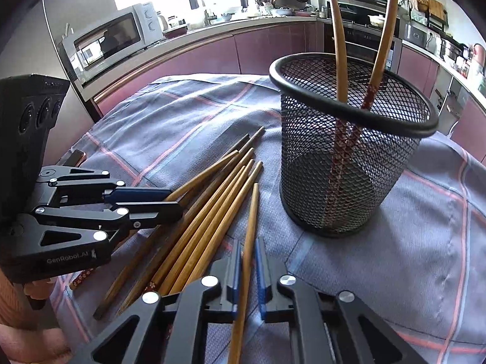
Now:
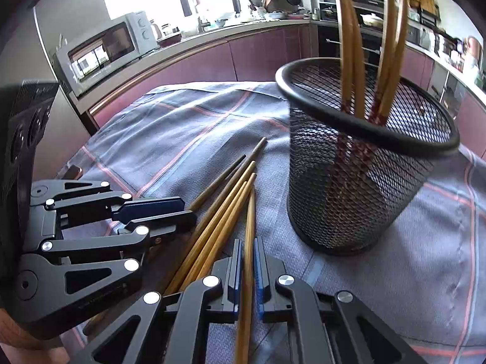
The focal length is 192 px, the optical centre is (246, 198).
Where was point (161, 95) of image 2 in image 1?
[165, 85]
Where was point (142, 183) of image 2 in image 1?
[144, 165]
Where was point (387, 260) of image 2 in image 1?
[374, 245]
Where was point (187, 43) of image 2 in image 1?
[192, 35]
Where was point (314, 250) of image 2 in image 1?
[304, 230]
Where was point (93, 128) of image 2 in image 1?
[97, 115]
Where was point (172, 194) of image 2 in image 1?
[173, 175]
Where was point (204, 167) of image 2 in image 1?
[204, 152]
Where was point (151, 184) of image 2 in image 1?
[153, 166]
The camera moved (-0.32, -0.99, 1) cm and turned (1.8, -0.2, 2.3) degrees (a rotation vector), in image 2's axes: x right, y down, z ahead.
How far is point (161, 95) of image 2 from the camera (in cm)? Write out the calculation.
Same point in image 1: (165, 85)
Lens distortion: too large to triangulate
Estimated depth ≈ 32.0 cm
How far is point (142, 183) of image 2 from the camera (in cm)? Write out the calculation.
Same point in image 1: (144, 165)
Lens distortion: too large to triangulate
Estimated depth ≈ 18.2 cm
